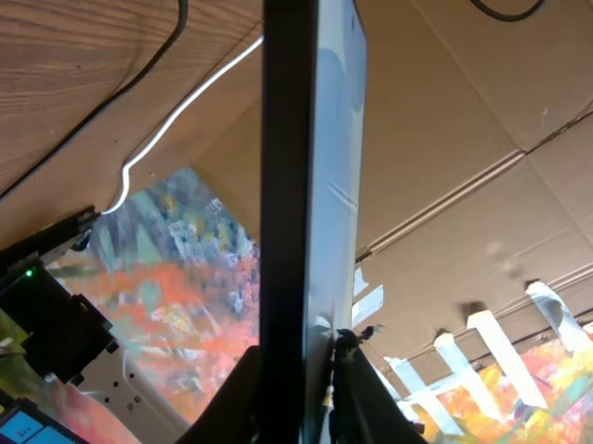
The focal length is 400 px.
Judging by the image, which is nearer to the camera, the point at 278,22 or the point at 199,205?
the point at 278,22

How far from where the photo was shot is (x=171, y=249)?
3.672 ft

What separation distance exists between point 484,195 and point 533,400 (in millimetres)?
583

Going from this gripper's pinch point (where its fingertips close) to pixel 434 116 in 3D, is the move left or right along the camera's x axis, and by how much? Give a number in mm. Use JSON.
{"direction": "right", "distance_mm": 283}

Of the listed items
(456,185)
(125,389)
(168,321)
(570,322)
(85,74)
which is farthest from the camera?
(168,321)

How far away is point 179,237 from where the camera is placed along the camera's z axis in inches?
43.23

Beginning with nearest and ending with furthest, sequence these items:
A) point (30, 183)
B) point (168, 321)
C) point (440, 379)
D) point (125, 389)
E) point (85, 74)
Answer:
point (85, 74)
point (30, 183)
point (125, 389)
point (440, 379)
point (168, 321)

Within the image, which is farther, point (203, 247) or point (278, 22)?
point (203, 247)

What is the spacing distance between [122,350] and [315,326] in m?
0.439

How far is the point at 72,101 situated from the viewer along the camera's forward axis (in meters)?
0.286

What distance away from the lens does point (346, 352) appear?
0.280 feet

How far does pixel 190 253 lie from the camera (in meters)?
1.110

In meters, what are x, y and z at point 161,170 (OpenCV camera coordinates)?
(-0.251, -0.095, 0.740)

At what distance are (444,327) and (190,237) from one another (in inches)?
27.60

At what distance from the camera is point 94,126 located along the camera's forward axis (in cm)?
35.2

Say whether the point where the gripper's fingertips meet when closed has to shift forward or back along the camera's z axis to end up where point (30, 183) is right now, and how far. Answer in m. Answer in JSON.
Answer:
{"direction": "forward", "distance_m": 0.258}

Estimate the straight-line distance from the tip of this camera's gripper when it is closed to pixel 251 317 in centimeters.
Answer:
108.7

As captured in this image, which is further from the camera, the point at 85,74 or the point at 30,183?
the point at 30,183

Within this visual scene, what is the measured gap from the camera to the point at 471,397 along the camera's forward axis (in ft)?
3.539

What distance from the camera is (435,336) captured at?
1.032m

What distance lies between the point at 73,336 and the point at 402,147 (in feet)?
2.275

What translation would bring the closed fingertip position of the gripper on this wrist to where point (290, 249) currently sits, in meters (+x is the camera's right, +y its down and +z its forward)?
(0.001, -0.029, -0.025)

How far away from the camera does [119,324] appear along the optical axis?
4.223ft

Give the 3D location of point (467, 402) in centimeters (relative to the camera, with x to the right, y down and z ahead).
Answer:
(46.3, 49.0, 108.7)

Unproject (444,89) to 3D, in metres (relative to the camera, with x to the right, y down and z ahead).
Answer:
(0.292, -0.263, 0.798)

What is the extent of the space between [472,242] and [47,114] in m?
0.862

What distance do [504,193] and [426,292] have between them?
0.977ft
